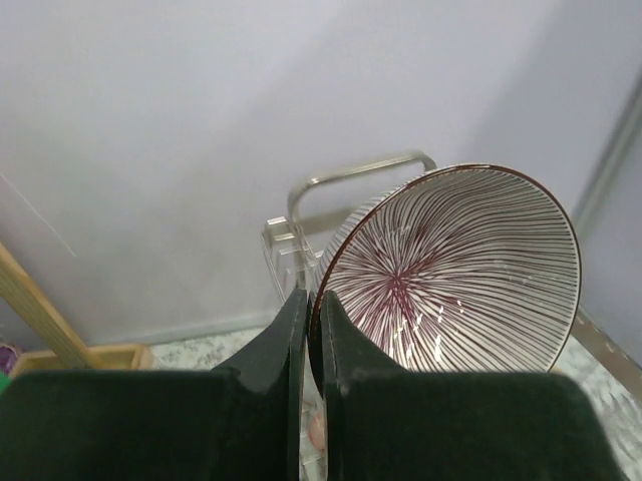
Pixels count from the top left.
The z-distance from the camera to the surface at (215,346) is 78.7 cm.
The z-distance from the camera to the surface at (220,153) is 58.3 cm.
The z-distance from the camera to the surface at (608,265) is 76.1 cm.
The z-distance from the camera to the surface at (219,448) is 3.1 cm.
